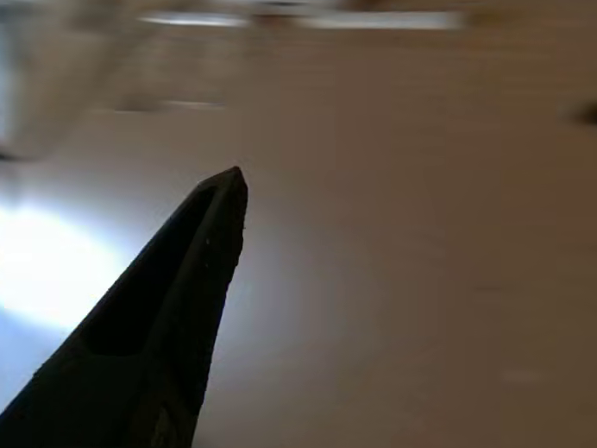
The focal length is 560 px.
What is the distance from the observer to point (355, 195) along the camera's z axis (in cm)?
50.0

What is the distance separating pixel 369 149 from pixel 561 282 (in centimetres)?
20.9

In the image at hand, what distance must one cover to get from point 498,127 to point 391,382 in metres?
0.215

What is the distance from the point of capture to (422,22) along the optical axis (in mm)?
483

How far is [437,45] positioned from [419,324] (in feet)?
0.774

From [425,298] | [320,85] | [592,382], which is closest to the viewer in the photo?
[592,382]

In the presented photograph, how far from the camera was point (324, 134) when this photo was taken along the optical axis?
540mm

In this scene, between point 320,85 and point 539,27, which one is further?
point 320,85

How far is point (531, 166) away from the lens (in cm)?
38.7

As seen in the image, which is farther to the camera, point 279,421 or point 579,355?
point 279,421

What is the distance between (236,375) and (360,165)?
0.765 ft

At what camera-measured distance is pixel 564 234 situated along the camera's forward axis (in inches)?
14.23

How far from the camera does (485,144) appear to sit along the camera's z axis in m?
0.417

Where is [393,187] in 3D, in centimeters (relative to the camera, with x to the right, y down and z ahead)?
(8.2, -3.1, 47.1)

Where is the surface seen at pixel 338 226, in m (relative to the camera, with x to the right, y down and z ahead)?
(0.037, 0.002, 0.506)

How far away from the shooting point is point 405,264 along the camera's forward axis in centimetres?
44.8

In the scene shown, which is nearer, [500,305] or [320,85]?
[500,305]

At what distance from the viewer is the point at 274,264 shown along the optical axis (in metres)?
0.554

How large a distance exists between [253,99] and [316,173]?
5.47 inches

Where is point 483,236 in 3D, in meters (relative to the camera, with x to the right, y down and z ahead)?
(0.138, 0.010, 0.405)

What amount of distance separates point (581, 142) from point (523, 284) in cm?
10.8

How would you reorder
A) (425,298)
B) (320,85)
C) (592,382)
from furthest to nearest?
(320,85) > (425,298) > (592,382)

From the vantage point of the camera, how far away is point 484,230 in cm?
40.4
